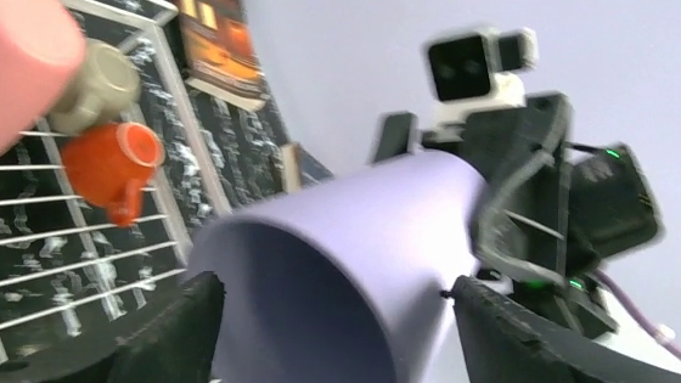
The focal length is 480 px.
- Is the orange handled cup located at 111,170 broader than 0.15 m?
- nope
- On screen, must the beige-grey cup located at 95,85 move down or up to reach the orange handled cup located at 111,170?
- down
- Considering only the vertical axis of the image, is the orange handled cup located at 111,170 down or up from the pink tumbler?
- down
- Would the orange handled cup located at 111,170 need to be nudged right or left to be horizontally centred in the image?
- right
